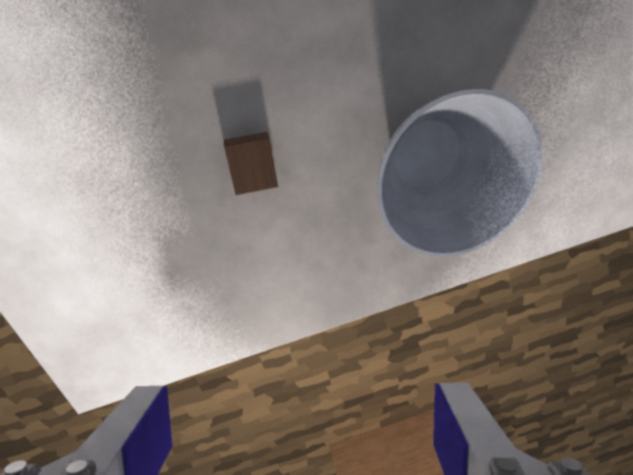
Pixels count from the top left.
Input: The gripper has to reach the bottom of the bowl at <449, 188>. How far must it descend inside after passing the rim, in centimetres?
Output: 6.9
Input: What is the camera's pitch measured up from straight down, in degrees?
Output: 29
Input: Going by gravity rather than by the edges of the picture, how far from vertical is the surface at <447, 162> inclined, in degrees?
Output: 90
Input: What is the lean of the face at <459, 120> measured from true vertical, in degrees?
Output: 31
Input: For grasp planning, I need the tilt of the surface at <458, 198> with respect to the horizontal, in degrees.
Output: 60
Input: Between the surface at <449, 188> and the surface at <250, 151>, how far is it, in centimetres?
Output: 19.0
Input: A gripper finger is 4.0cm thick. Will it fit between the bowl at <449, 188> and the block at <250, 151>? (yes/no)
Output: Yes.
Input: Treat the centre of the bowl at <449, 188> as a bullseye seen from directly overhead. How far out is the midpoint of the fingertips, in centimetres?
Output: 16.4
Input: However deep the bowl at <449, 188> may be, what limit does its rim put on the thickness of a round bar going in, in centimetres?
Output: 13.3
